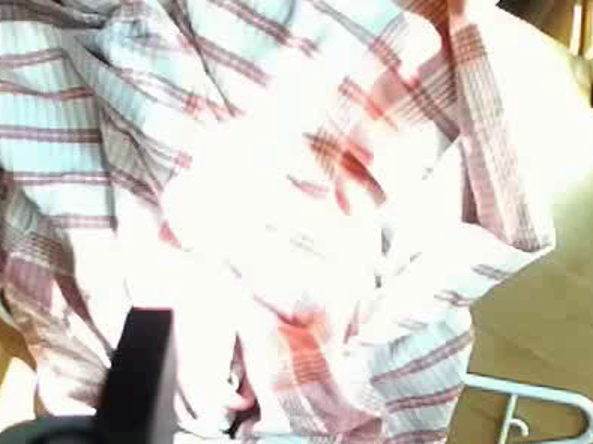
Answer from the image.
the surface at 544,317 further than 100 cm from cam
nope
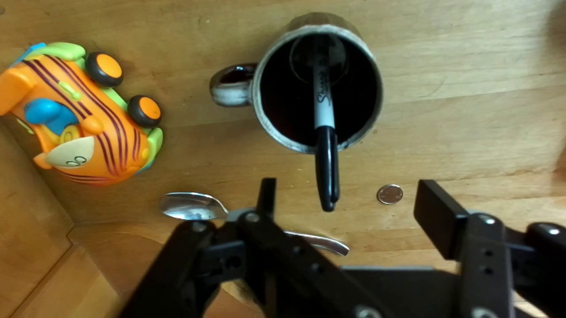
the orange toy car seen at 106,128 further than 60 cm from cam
nope
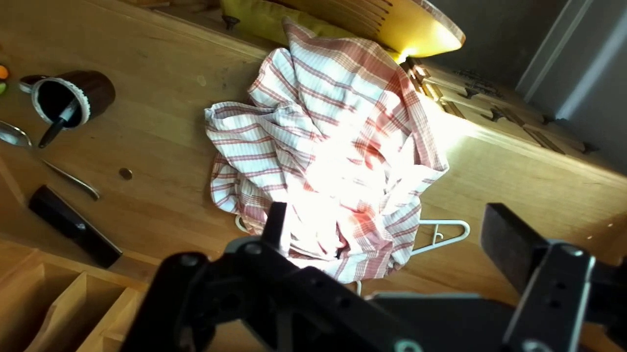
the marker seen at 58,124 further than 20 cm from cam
yep
